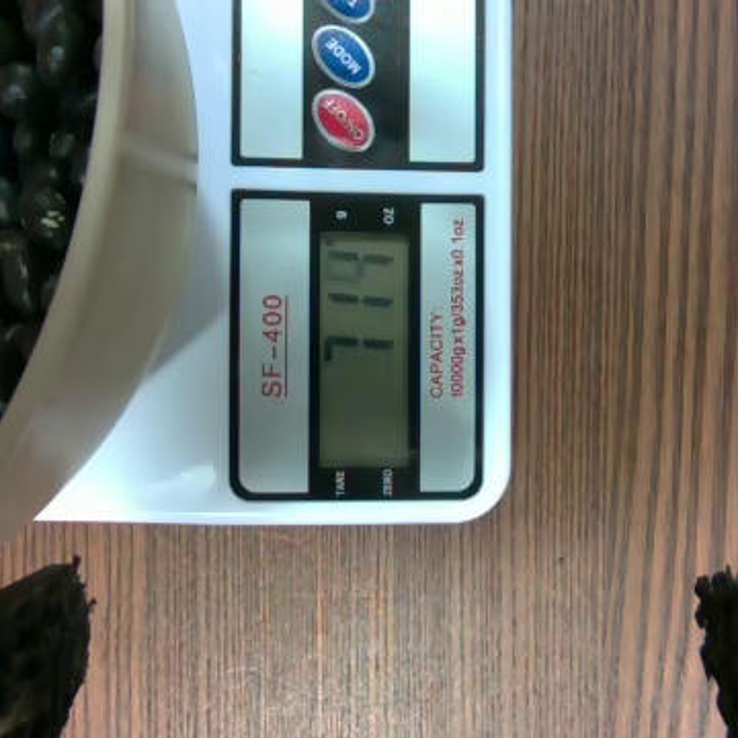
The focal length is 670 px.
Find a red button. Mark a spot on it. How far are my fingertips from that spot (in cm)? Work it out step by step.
Where the fingertips would meet: pixel (406, 606), depth ≈ 9.5 cm
Red button: pixel (343, 121), depth ≈ 14.8 cm
Ahead = object depth - fingertip depth = 14.8 - 9.5 = 5.3 cm
Right of the fingertips ≈ -1.4 cm
Down from the fingertips ≈ -8.9 cm
Straight-line distance = √(ahead² + right² + down²) = √(5.3² + (-1.4)² + (-8.9)²) = 10.5 cm
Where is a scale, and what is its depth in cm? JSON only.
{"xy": [316, 417], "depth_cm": 14.7}
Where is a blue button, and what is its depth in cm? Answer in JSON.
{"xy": [343, 58], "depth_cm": 14.8}
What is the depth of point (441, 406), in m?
0.149
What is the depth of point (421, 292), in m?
0.149
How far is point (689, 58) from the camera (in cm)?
16.4
